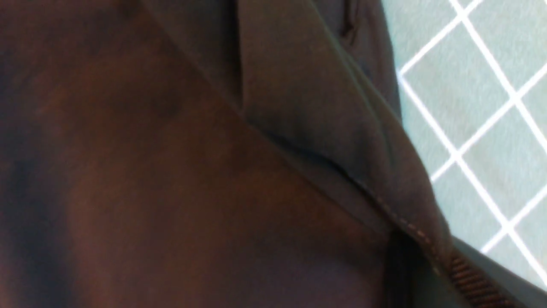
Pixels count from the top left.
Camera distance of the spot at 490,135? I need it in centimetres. 18.3 centimetres
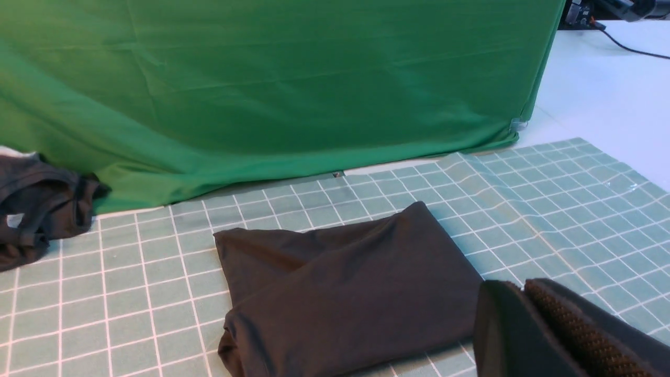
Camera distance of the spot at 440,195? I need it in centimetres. 82.2 centimetres
